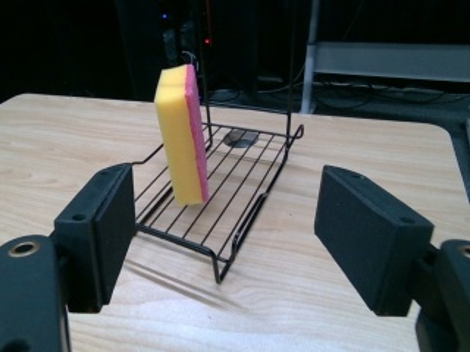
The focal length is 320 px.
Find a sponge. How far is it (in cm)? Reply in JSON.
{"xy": [176, 99], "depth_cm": 23.7}
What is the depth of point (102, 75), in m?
1.522
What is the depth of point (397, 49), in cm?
133.3
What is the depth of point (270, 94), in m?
1.906
